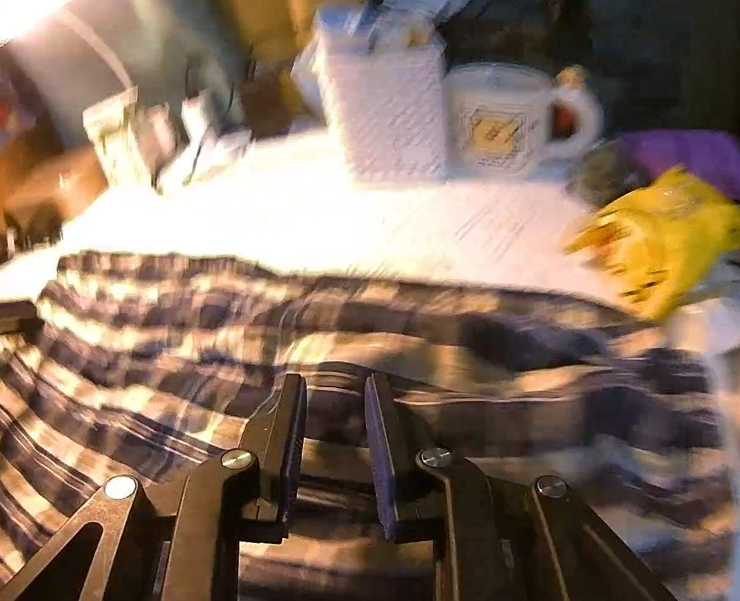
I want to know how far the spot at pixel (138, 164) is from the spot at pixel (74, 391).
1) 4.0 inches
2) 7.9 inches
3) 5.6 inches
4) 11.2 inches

4

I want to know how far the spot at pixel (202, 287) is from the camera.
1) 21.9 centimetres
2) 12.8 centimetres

1

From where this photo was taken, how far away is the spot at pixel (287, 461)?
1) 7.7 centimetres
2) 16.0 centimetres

1

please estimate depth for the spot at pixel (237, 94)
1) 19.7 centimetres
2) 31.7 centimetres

2

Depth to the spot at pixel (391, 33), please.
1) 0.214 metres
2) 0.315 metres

1

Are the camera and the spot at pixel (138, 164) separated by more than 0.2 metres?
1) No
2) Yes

2

